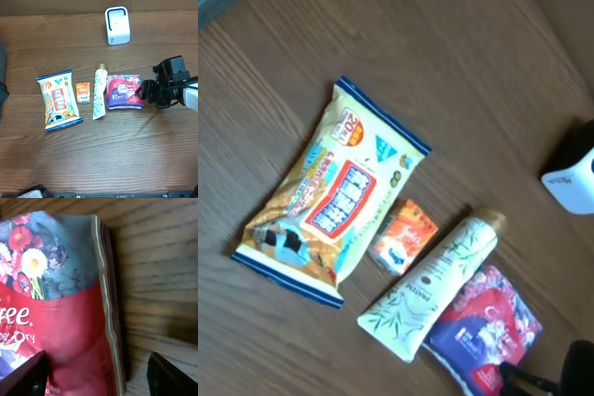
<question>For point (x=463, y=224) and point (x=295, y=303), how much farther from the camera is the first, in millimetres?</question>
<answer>86</answer>
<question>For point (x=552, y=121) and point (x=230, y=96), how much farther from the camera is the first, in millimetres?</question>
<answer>234</answer>
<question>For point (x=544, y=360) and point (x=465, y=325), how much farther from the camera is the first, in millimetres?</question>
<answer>158</answer>
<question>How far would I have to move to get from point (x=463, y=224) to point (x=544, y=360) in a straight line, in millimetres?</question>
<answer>264</answer>
